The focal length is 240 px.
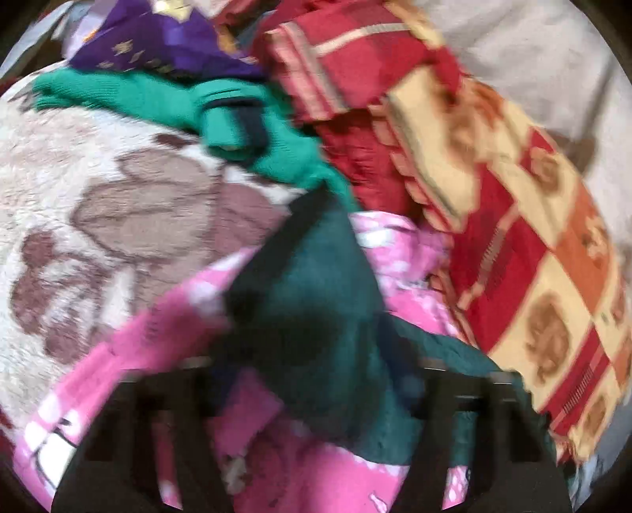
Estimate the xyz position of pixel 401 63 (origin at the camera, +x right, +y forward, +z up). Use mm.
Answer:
(82, 161, 181)

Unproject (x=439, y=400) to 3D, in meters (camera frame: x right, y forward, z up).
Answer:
(0.038, 0.057, -0.043)

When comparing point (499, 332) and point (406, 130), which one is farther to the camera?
point (499, 332)

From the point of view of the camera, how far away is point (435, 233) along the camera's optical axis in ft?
0.822

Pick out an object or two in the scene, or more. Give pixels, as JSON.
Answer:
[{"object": "bright green knit garment", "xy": [166, 99]}, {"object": "cream plush blanket", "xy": [99, 205]}, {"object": "purple garment", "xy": [158, 43]}, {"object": "teal jacket", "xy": [316, 296]}]

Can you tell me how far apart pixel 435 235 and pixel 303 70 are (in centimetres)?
21.9

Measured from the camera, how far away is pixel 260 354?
89mm

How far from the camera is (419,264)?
0.855 ft

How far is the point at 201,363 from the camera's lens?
6.8cm

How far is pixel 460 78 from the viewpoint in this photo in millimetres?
202

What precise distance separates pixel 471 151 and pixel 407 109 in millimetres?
102

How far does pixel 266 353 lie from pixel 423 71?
0.932ft

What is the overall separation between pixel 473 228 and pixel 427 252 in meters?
0.115

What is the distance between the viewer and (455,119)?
8.47 inches

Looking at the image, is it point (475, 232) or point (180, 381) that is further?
point (475, 232)

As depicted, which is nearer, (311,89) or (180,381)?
(180,381)

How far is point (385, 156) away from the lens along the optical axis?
0.214m

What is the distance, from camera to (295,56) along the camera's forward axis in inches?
6.33
